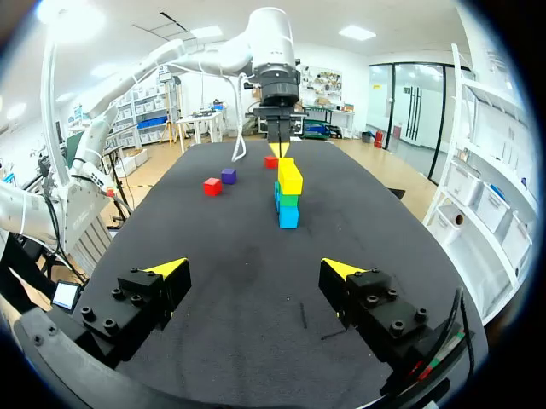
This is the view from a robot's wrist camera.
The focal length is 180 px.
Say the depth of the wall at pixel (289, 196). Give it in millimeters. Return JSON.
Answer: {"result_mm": 295}
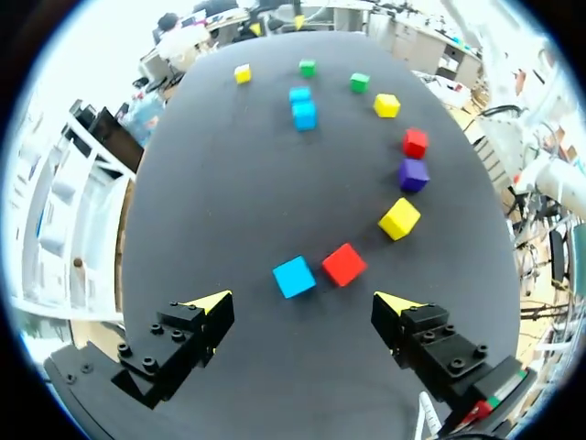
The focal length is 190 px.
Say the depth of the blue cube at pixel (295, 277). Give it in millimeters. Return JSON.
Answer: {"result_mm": 172}
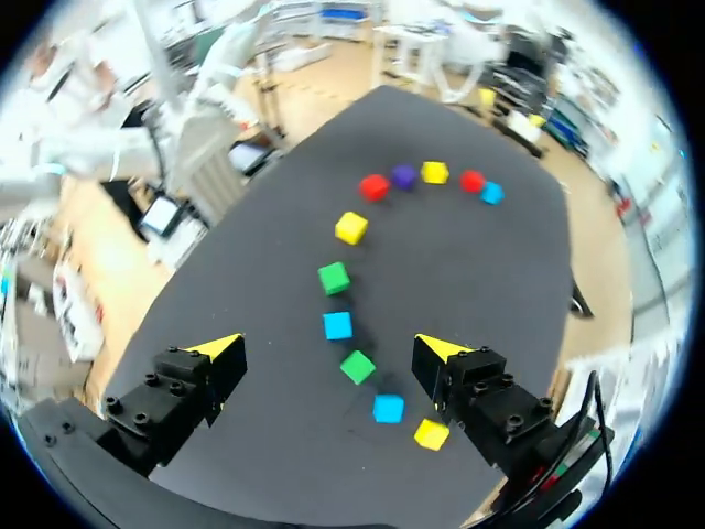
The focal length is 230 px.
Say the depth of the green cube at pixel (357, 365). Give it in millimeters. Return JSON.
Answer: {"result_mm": 250}
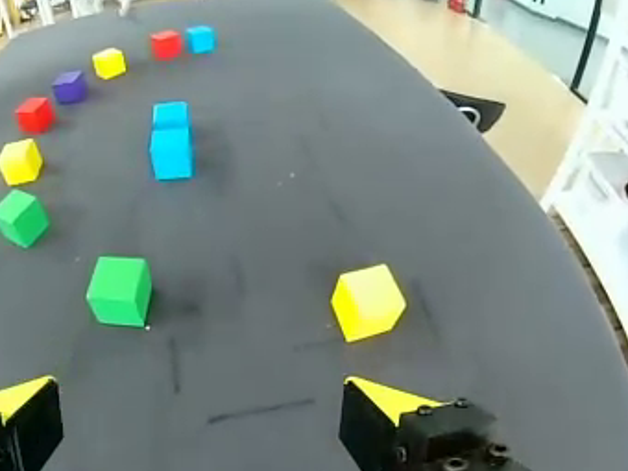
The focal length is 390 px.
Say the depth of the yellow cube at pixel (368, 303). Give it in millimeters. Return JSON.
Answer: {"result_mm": 212}
